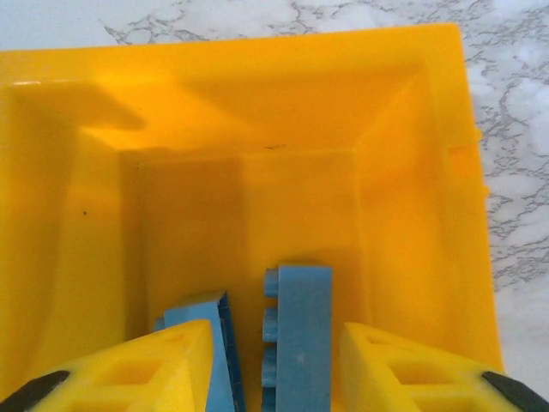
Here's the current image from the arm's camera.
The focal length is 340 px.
Quick one: depth of the yellow bin at (413,129)?
a) 9 cm
b) 6 cm
-> a
The spot at (182,141) and the spot at (489,137): which one is nearer to the camera?
a) the spot at (182,141)
b) the spot at (489,137)
-> a
I'd like the distance from the camera to the spot at (280,325).
a) 41 cm
b) 27 cm
c) 12 cm
d) 18 cm
-> c
How far off is the spot at (324,297) from whoever took this picture?
a) 5 cm
b) 12 cm
c) 8 cm
-> b
I'd like to know the distance between the yellow bin at (413,129) and the spot at (66,130).
a) 18 cm
b) 33 cm
c) 10 cm
d) 5 cm
-> c
